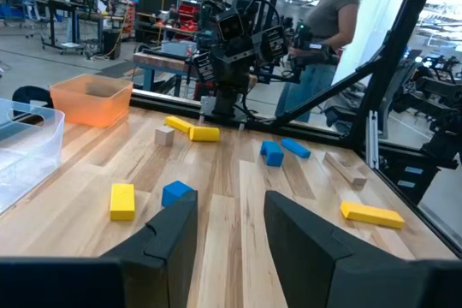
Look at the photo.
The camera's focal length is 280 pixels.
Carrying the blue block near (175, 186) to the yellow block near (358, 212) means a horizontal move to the right in the frame.
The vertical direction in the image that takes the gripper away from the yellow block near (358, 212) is up.
